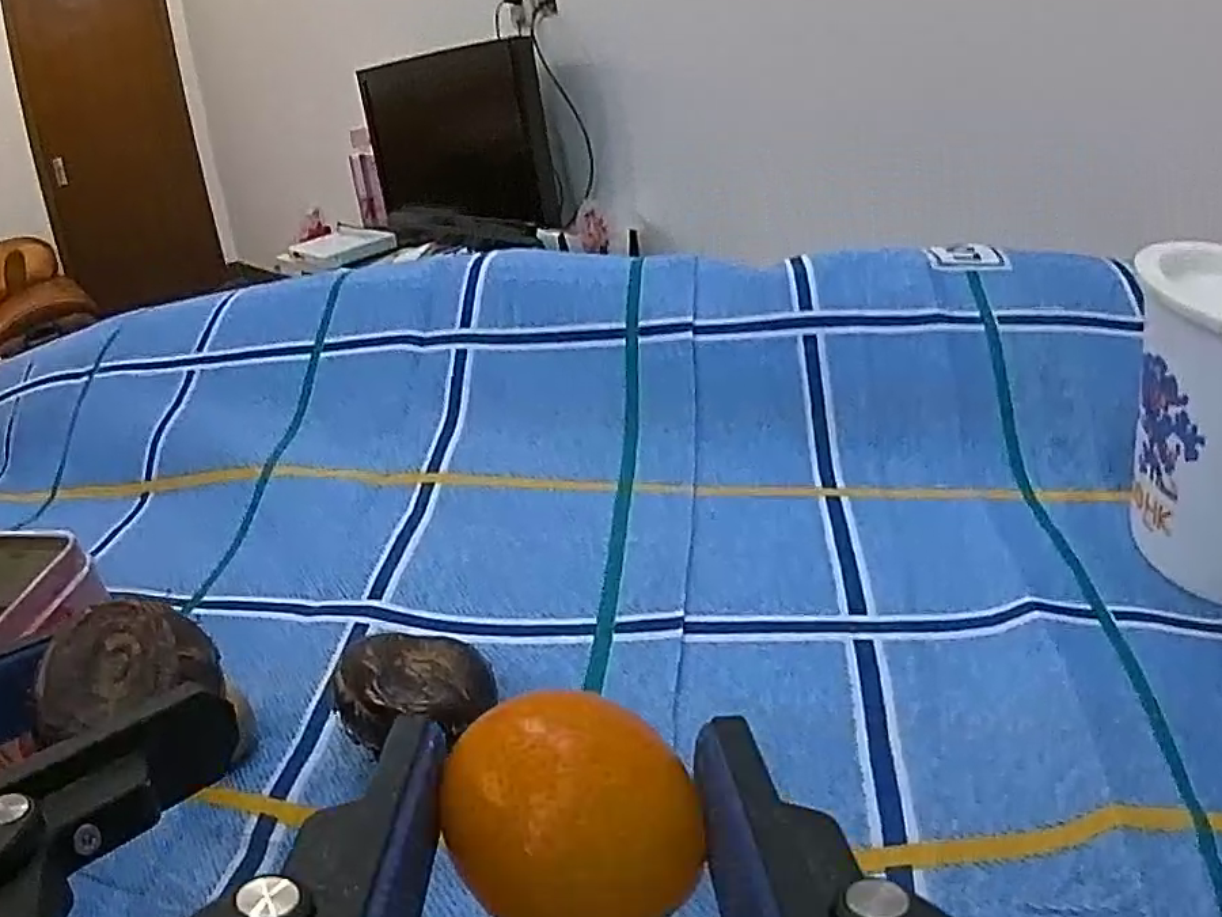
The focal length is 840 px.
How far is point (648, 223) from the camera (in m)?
1.672
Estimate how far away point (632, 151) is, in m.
1.609
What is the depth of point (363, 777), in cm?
20.5
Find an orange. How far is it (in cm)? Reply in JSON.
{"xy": [572, 823], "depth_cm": 10.3}
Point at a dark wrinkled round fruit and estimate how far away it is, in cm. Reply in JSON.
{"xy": [391, 677], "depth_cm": 20.1}
